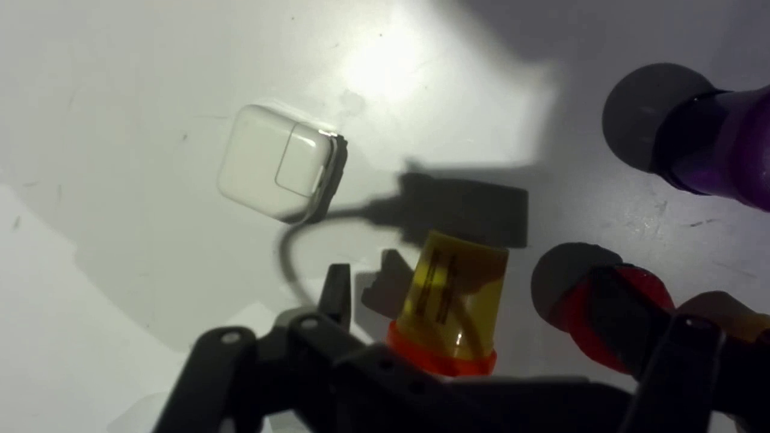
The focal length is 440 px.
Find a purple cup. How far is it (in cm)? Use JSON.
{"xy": [712, 139], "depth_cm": 16.5}
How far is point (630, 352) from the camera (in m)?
0.13
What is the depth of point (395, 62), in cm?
21.0
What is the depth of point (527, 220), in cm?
21.6
